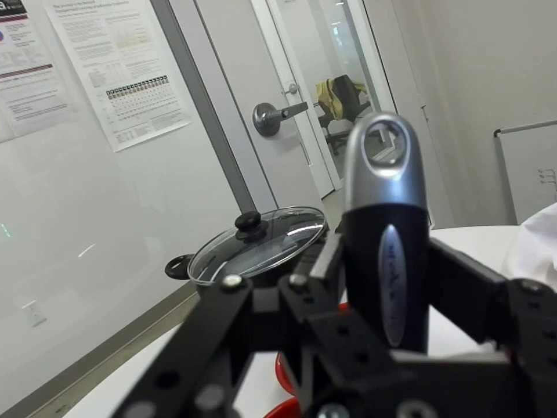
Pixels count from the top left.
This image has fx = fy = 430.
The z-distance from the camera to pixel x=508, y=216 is 196.3 cm.
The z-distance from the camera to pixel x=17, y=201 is 214.5 cm.
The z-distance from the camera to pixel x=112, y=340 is 242.4 cm.
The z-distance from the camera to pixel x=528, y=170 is 181.0 cm.
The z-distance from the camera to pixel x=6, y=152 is 212.2 cm.
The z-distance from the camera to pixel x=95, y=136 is 241.0 cm.
